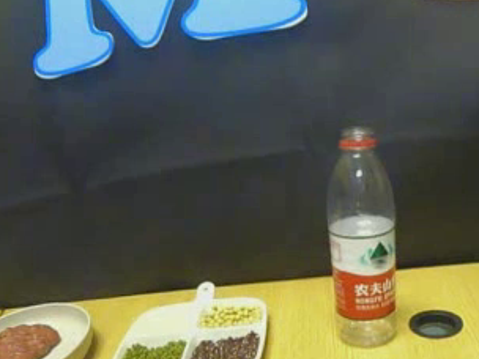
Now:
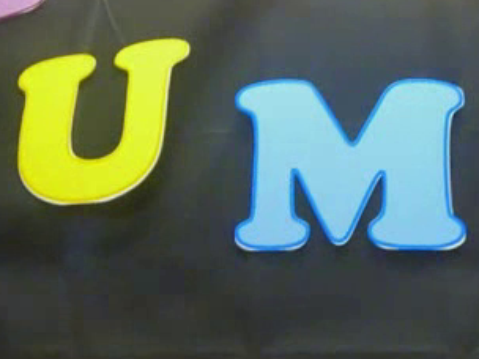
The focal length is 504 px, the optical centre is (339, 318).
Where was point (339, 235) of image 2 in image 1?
[148, 36]
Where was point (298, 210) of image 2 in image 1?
[98, 22]
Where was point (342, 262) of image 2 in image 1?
[158, 66]
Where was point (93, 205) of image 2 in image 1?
out of view
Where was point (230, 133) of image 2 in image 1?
out of view
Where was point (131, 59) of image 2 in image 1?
out of view
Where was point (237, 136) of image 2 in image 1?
out of view
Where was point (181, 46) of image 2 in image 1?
out of view
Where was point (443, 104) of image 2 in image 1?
out of view
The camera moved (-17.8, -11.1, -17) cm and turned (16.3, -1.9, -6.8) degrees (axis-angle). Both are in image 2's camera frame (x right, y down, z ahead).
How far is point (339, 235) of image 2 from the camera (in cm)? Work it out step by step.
Same point in image 1: (148, 36)
Lens distortion: too large to triangulate
Depth by eye ≈ 75.8 cm
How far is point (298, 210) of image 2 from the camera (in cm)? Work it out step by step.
Same point in image 1: (98, 22)
Lens distortion: too large to triangulate
Depth by eye ≈ 75.7 cm
